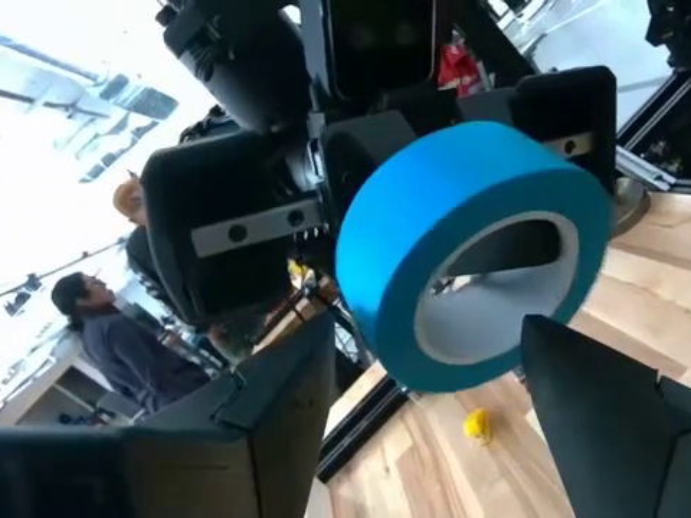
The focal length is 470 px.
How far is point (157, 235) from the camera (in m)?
0.14
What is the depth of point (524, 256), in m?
0.12
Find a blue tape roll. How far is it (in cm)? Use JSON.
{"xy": [475, 180], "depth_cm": 8.8}
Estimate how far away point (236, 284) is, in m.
0.16
